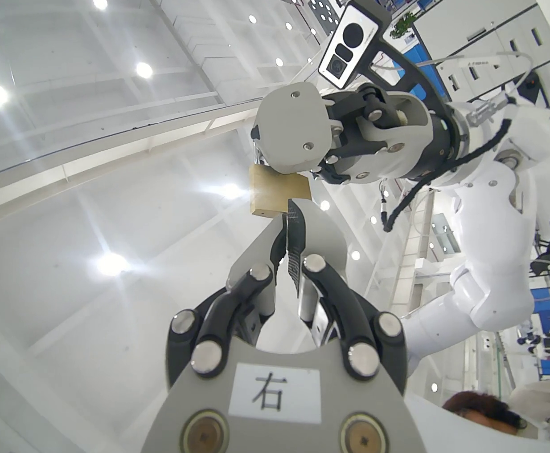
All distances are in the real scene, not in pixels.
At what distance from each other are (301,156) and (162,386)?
303.2cm

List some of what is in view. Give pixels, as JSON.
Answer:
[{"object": "key", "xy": [286, 228]}]

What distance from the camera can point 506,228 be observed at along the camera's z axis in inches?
10.23

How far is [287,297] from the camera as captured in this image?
129.10 inches

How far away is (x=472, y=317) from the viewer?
35.1 centimetres

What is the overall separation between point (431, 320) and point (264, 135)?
0.500 meters

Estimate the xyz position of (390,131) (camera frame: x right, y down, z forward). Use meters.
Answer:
(0.085, -0.068, 0.147)

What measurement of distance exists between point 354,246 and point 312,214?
4833 millimetres

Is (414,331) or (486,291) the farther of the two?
(414,331)

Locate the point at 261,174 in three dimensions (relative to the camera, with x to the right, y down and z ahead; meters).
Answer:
(-0.008, -0.039, 0.160)

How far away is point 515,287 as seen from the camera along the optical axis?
30.1 centimetres

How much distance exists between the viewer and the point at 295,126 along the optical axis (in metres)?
0.131

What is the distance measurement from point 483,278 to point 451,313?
105 mm

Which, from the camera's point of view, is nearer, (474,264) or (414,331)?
(474,264)

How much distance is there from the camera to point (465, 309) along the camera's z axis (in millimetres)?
365

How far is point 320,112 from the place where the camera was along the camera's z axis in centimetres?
12.9

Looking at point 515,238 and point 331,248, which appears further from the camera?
point 515,238

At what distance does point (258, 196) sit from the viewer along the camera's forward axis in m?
0.155
